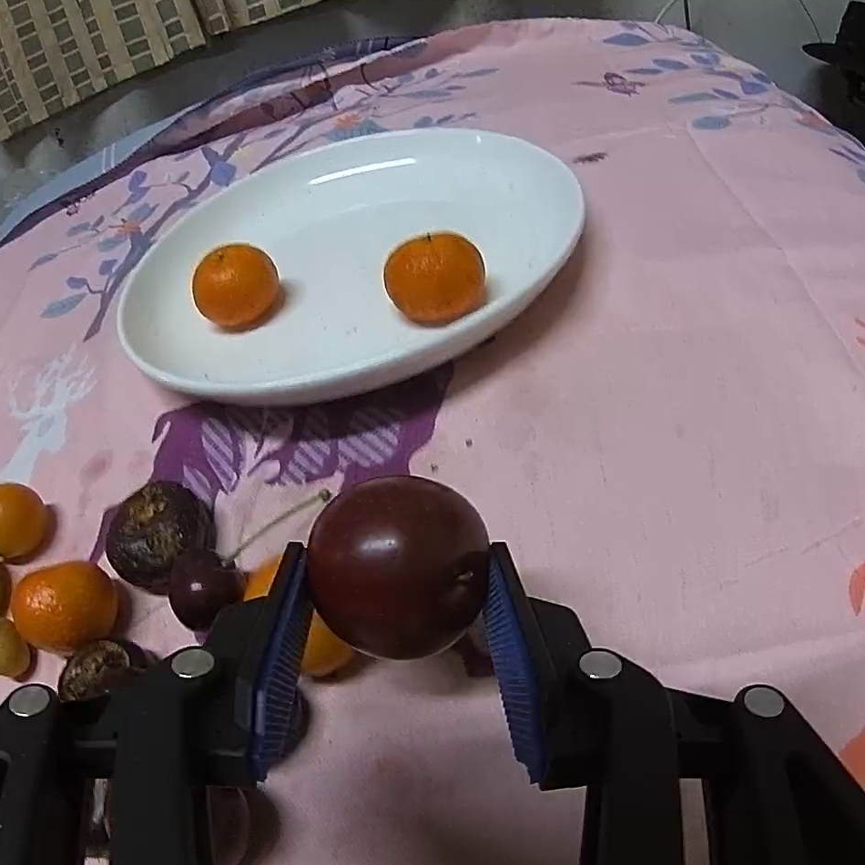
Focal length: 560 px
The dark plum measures 36mm across.
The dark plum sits 99mm from the camera.
